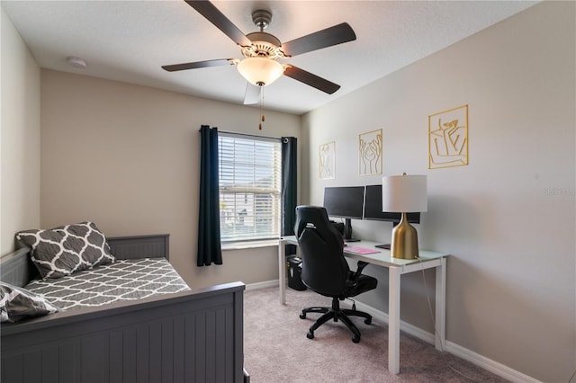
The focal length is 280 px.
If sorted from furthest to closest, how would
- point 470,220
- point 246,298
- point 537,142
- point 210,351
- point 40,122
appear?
point 246,298, point 40,122, point 470,220, point 537,142, point 210,351

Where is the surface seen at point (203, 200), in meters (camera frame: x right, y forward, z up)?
(-0.99, 3.23, -0.10)

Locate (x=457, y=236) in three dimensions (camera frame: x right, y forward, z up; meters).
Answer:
(1.33, 2.16, -0.35)

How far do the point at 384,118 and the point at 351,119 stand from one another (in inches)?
19.2

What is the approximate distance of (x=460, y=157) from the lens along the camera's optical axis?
2.14 meters

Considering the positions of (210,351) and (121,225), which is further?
(121,225)

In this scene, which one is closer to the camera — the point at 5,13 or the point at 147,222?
the point at 5,13

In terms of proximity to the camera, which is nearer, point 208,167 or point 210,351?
point 210,351

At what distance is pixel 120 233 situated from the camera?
2863mm

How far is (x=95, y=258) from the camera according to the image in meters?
2.34

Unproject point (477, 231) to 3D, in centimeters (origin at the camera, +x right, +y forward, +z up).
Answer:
(140, 203, -30)

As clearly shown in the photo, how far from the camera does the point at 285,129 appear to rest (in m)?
3.95

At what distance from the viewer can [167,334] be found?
1.17 meters

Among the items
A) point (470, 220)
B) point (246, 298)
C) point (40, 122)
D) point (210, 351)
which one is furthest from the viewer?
point (246, 298)

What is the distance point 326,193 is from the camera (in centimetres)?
332

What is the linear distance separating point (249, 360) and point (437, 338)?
58.8 inches

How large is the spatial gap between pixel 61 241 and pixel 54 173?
2.68 ft

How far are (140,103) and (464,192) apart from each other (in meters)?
3.22

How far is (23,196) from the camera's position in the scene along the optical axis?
7.00ft

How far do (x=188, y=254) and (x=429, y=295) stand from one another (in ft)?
8.30

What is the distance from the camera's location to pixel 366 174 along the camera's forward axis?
3000 mm

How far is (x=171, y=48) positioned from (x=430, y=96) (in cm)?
218

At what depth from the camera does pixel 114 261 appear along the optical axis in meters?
2.55
